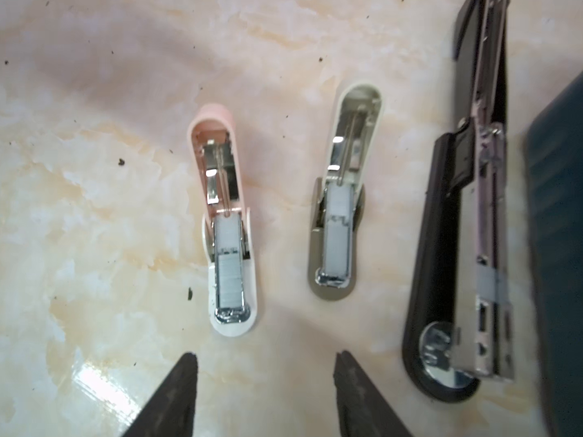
To set a cup at the far left of the pair in the image, next to which object should it go, the beige stapler at pixel (x=337, y=190) or the pink stapler at pixel (x=227, y=220)?
Answer: the pink stapler
If the photo were cut vertically halfway between the beige stapler at pixel (x=337, y=190) and the pink stapler at pixel (x=227, y=220), would the beige stapler at pixel (x=337, y=190) be on the right or left piece?
Answer: right
